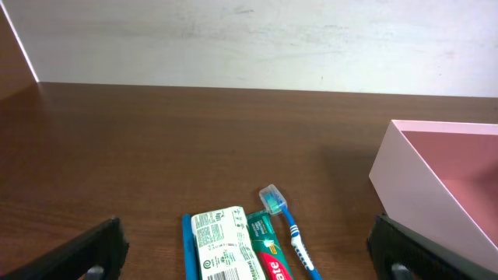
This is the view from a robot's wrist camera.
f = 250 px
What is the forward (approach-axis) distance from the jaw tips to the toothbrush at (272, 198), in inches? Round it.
About 7 in
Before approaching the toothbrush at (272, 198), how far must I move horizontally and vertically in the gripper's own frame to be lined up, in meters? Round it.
Right: 0.03 m / down: 0.13 m
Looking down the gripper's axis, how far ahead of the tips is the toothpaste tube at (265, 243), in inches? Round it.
About 4 in
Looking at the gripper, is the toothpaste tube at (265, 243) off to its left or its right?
Right
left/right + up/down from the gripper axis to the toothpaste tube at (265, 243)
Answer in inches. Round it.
Right: 1 in / down: 5 in
